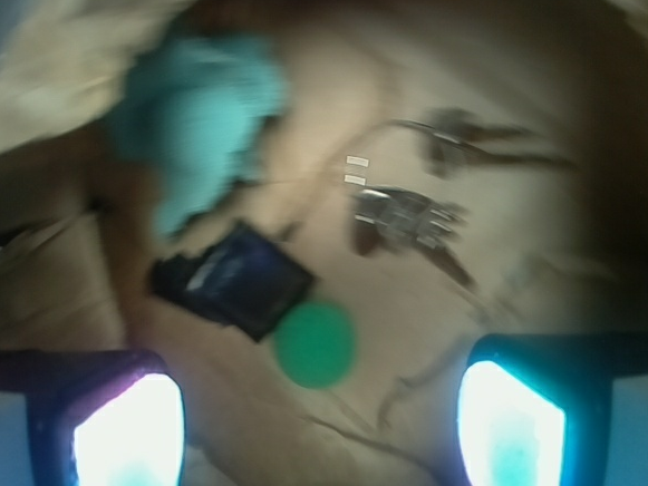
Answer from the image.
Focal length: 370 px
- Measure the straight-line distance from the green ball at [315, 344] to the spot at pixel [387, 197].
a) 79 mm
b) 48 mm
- a
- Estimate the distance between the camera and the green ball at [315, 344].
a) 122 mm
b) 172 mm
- b
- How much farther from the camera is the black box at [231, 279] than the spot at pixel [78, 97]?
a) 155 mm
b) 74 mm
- b
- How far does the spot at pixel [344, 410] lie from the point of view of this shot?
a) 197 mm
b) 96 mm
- a
